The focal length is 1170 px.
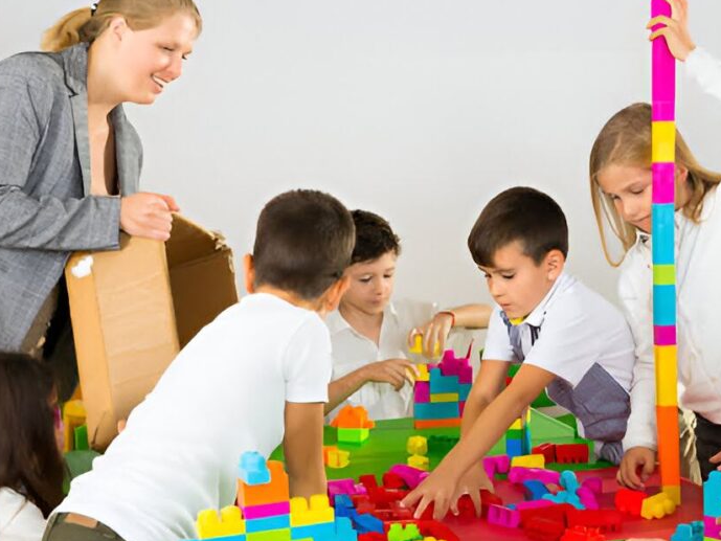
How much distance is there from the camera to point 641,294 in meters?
2.26

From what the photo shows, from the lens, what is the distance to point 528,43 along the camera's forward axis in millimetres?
3785

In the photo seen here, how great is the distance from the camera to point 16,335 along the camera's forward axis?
2.06m

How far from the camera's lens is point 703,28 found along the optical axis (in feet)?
12.6

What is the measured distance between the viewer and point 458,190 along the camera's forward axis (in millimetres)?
3784

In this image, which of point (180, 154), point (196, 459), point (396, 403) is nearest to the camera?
point (196, 459)

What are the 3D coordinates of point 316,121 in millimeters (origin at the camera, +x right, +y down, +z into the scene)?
(-138, -467, 3688)

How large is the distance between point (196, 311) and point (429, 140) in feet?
4.69

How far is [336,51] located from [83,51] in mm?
1647

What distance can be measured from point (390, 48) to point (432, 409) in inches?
62.3

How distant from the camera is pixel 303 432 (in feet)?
5.15

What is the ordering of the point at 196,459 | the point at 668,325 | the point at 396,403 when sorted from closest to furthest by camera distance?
1. the point at 196,459
2. the point at 668,325
3. the point at 396,403

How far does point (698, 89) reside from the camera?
3.76 meters

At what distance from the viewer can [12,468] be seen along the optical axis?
5.50ft

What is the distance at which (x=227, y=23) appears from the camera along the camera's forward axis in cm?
360

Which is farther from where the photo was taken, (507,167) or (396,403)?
(507,167)

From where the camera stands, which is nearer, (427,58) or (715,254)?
(715,254)

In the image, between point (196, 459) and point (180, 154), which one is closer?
point (196, 459)

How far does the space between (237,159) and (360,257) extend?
1.11 m

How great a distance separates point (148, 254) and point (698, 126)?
236 centimetres

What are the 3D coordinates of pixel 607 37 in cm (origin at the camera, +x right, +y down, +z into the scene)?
(81, -77, 382)

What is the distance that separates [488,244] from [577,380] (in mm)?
292

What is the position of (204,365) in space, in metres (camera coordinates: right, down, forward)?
(-0.20, 0.12, 1.52)
